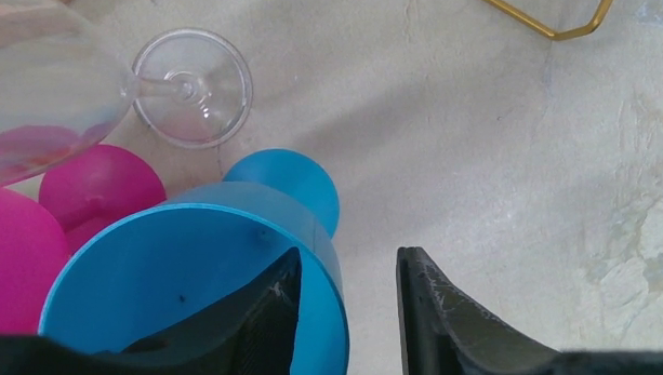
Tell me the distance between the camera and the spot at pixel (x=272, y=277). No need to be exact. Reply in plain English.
The spot at pixel (x=272, y=277) has a depth from the camera of 5 in.
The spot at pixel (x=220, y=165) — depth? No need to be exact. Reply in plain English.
The spot at pixel (x=220, y=165) is at a depth of 11 in.
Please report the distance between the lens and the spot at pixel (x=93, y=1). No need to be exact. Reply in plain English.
Looking through the camera, the spot at pixel (x=93, y=1) is about 11 in away.
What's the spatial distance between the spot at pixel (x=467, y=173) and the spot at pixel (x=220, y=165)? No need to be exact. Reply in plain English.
The real-world distance between the spot at pixel (x=467, y=173) and the spot at pixel (x=220, y=165) is approximately 6 in.
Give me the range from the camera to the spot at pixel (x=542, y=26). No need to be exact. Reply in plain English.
The range from the camera to the spot at pixel (x=542, y=26) is 10 in.
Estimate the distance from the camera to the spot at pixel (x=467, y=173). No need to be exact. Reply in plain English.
The camera depth at the spot at pixel (x=467, y=173) is 11 in.
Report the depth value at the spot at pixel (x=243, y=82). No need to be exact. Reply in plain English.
Looking through the camera, the spot at pixel (x=243, y=82) is about 11 in away.
